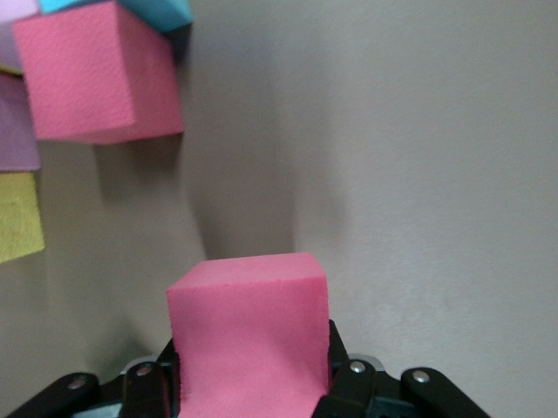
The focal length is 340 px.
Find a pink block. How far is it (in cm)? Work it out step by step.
Location: (250, 315)
Edges: (174, 345), (328, 333)
Size in pixels = √((328 − 174)² + (345 − 333)²) = 154 px
Actual size ≈ 5.8 cm
Distance from the camera = focal length × actual size / size in pixels = 340 × 5.8 / 154 = 12.8 cm
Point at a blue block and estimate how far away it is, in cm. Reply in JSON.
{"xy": [163, 15], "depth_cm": 20.3}
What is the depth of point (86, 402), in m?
0.101
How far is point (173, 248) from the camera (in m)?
0.245
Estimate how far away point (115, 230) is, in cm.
24.8
